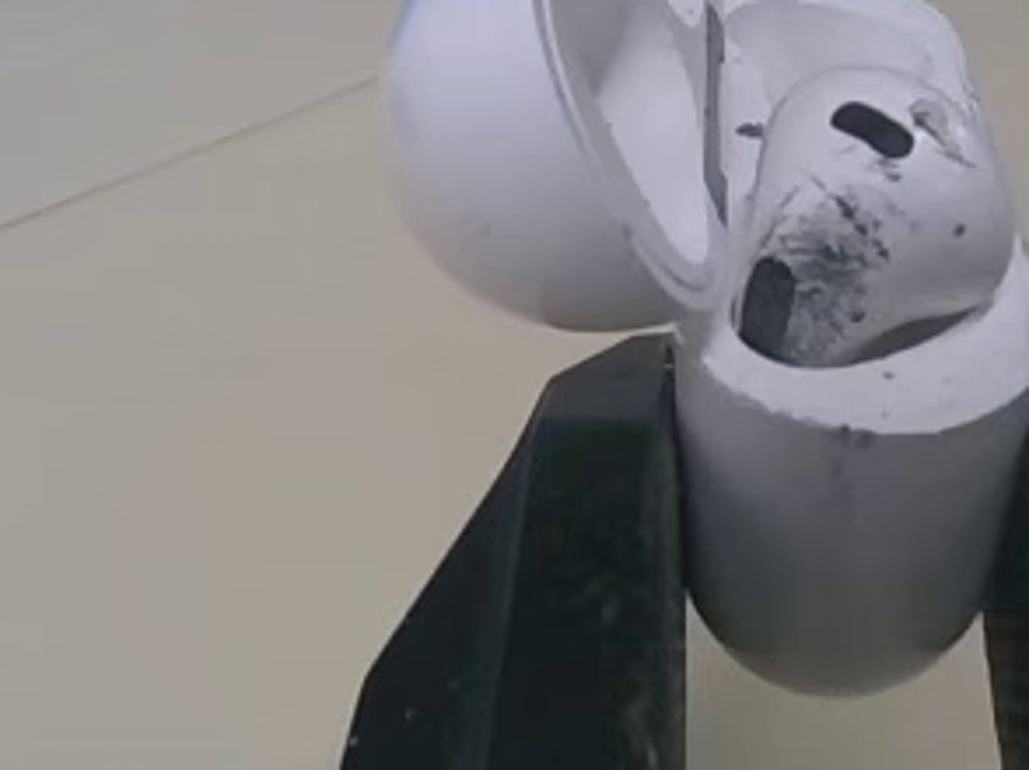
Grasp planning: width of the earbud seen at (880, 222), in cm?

1.4 centimetres.

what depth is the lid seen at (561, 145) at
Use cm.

6.7 centimetres.

